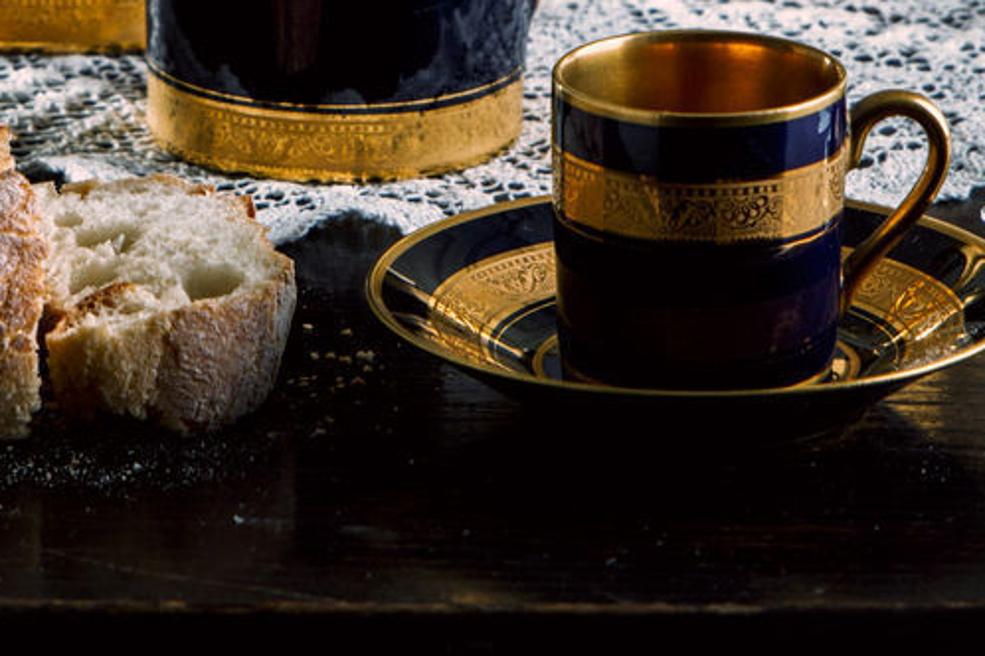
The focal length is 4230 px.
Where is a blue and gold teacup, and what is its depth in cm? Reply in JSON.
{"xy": [711, 204], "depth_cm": 73.6}
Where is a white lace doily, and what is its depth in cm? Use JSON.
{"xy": [91, 111], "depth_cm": 90.7}
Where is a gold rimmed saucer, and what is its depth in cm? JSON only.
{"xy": [521, 328], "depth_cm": 77.9}
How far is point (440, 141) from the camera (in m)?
0.865
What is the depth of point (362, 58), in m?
0.854
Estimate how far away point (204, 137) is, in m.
0.871
